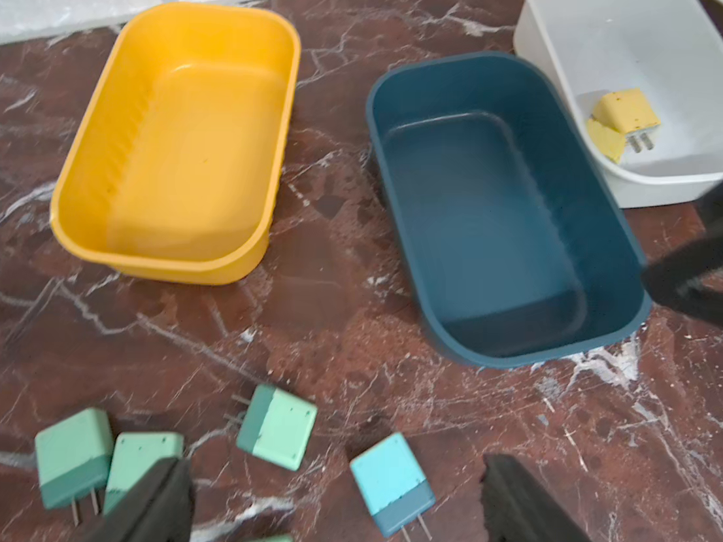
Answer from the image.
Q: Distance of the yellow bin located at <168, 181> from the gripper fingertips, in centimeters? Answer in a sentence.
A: The gap between the jaw tips and the yellow bin located at <168, 181> is about 35.3cm.
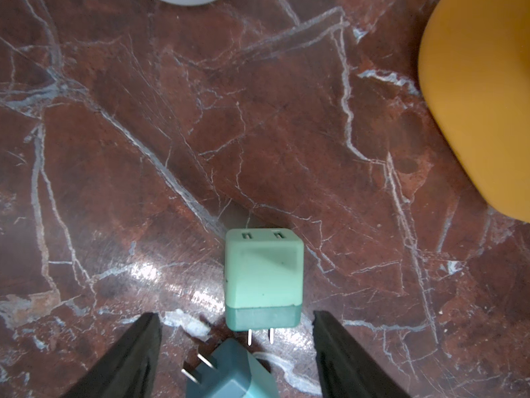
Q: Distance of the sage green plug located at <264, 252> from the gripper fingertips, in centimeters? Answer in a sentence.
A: The gap between the jaw tips and the sage green plug located at <264, 252> is about 3.3cm.
